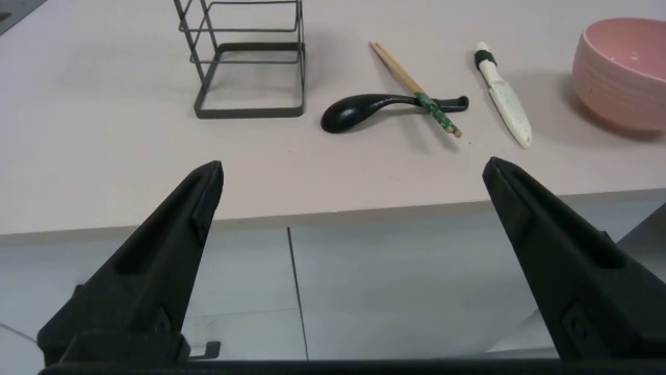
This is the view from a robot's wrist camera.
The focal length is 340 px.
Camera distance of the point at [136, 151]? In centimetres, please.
approx. 32.2 centimetres
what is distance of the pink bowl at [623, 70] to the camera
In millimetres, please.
approx. 298 millimetres
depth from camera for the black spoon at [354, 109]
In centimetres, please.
approx. 33.3 centimetres
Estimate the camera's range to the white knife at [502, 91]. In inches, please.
approx. 15.1 inches
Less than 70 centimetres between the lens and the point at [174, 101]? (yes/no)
yes
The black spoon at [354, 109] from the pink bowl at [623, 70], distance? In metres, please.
approx. 0.243 metres
